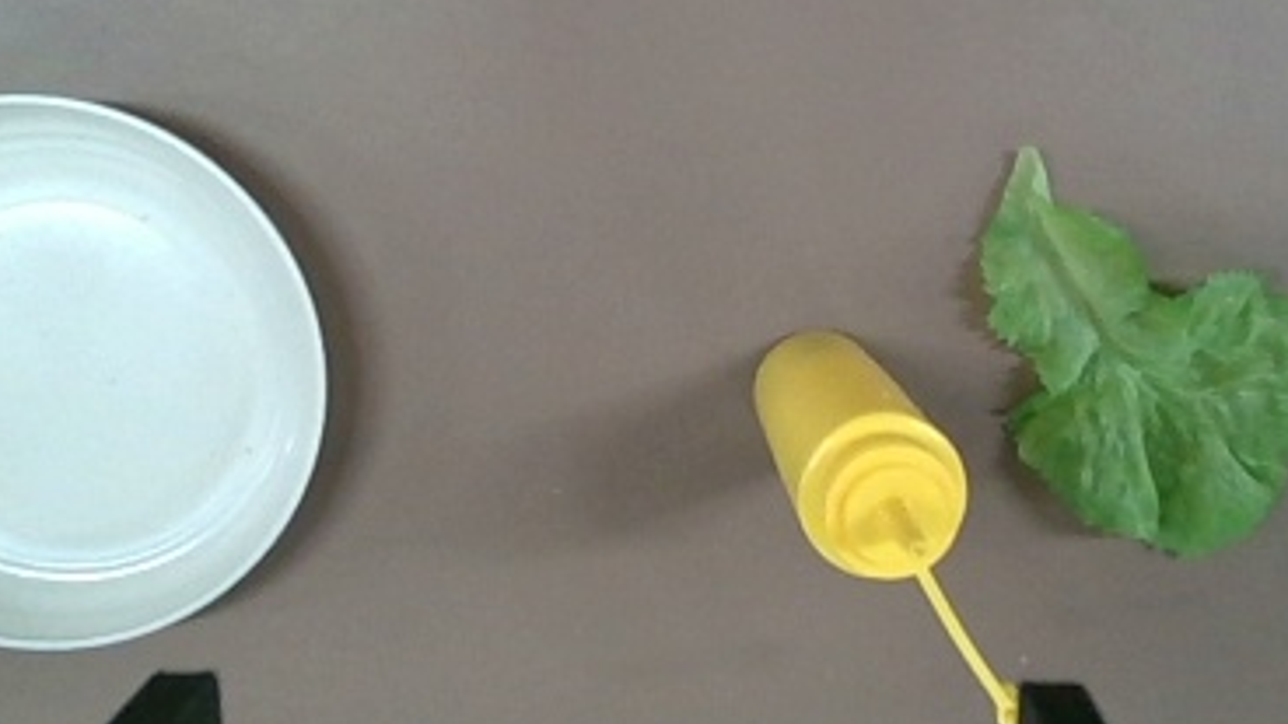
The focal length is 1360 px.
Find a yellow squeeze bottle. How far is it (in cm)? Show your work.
Location: (869, 473)
Edges: (858, 571), (963, 474)
Size in the image = √((963 − 858)² + (571 − 474)²) = 143 px
Real size ≈ 3.9 cm
Distance from the camera = focal length × real size ÷ size in the image = 1360 × 3.9 ÷ 143 = 37.1 cm
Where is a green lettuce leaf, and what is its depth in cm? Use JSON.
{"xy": [1167, 424], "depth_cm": 51.1}
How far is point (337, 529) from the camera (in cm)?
50.9
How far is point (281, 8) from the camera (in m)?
0.48
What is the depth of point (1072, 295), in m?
0.50
